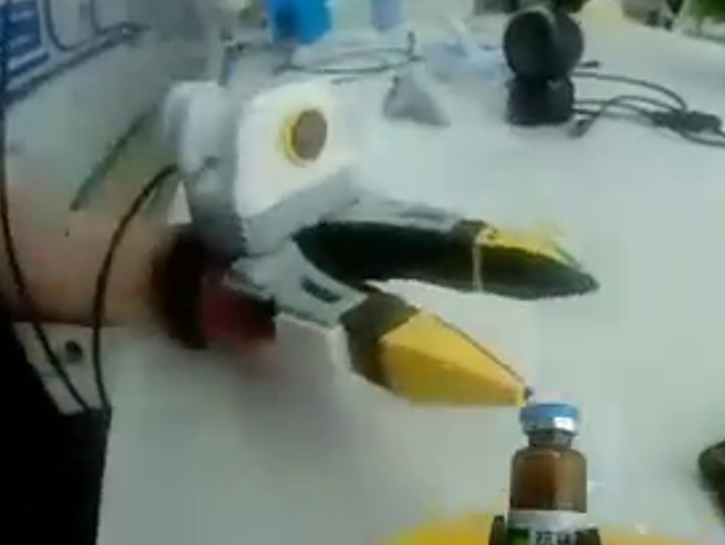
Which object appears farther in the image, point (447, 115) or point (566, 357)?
point (447, 115)

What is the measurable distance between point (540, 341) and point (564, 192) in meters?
0.204

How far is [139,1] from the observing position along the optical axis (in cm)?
307.7

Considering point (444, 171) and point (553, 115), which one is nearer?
point (444, 171)

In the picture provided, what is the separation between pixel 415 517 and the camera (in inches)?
8.56

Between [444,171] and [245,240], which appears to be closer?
[245,240]

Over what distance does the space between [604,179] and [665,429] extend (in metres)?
0.303

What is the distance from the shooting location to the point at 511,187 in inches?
18.63

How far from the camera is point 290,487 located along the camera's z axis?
0.241 m

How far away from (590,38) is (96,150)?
101.64 inches

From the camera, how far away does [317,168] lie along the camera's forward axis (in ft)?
0.836

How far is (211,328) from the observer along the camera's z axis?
295 millimetres

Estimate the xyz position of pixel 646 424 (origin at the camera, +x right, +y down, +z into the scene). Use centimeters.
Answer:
(12.8, 7.3, 23.1)

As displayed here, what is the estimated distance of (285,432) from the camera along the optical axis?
0.272 metres

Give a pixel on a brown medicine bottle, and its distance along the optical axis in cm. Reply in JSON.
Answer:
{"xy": [543, 527], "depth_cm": 10.0}

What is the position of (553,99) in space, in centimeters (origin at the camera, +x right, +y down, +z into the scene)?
(20.9, -19.8, 59.0)

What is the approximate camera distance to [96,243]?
13.06 inches

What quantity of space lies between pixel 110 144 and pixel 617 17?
2696mm
